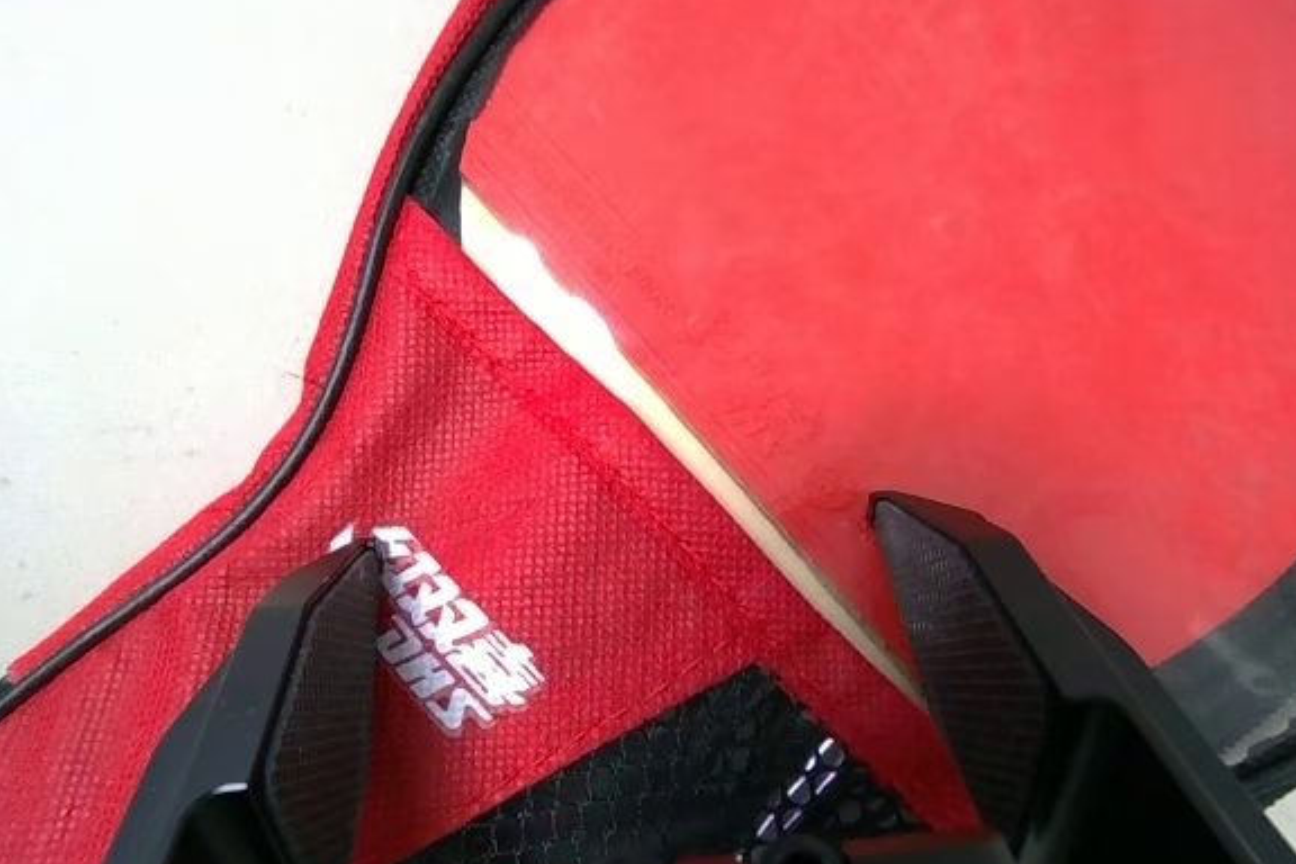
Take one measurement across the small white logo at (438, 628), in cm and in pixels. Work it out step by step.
Real span: about 1.7 cm
Edges: (396, 672), (468, 598)
Apparent span = sqrt((468 - 396)^2 + (672 - 598)^2) = 103 px
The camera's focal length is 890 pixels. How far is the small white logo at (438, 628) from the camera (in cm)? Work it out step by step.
Depth = focal length * real span / apparent span = 890 * 1.7 / 103 = 14.7 cm
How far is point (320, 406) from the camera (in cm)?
14.9
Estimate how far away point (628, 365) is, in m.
0.150
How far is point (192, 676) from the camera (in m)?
0.146
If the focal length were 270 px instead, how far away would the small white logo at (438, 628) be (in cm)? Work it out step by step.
Depth = focal length * real span / apparent span = 270 * 1.7 / 103 = 4.5 cm
